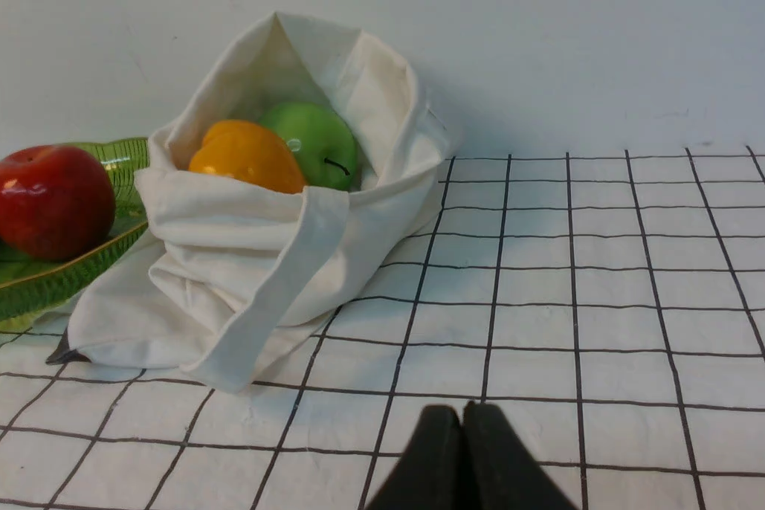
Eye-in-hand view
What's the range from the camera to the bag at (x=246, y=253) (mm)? Looks like 377 millimetres.
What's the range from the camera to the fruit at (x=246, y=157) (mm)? Looks like 395 millimetres.
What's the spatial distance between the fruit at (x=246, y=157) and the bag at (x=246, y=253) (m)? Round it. Roughly 0.06 metres in a straight line.
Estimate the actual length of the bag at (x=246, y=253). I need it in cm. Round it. 25 centimetres, roughly.
